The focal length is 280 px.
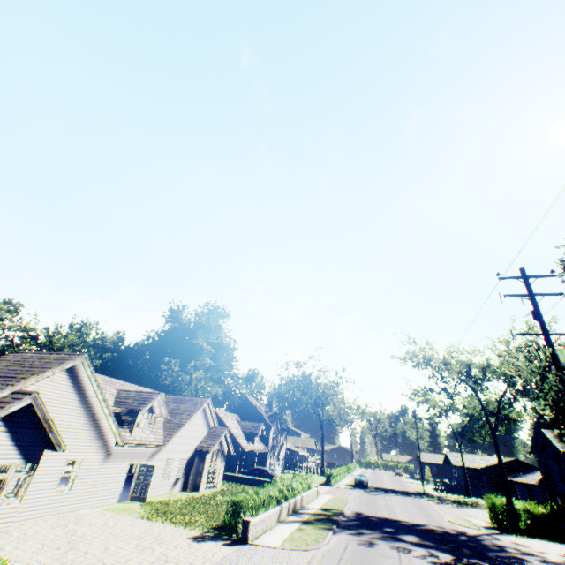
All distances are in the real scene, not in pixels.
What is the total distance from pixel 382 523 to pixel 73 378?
2405cm

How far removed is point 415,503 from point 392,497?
3627 mm

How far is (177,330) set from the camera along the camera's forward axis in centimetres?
7862

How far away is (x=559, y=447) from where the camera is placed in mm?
28891

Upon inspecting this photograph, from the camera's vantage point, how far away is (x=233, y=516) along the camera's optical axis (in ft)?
52.1

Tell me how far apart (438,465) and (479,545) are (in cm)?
7328

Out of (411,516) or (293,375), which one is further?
(293,375)

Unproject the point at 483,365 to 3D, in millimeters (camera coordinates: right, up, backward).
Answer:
(23128, -9505, -32531)

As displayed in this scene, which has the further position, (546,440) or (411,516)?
(546,440)

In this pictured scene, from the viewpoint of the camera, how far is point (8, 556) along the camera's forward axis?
1002 cm

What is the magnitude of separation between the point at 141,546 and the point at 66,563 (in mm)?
3099

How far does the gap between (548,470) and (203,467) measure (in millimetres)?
39971

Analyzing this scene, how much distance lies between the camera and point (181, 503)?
20281 mm

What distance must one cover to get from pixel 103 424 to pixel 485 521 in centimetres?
3576

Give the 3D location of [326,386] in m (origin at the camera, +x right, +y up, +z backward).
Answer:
(9.38, -22.27, -60.66)

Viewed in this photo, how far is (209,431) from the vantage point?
29.0 meters

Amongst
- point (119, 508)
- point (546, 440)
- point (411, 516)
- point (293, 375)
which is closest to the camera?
point (119, 508)

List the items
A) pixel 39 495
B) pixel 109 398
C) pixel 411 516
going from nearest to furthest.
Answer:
pixel 39 495 → pixel 109 398 → pixel 411 516

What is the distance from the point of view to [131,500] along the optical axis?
19.4m

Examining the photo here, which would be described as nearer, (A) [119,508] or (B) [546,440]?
(A) [119,508]

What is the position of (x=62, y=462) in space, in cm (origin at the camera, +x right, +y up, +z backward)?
(-1202, -980, -1541)

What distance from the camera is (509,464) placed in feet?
172

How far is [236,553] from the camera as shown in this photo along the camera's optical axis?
41.7 feet
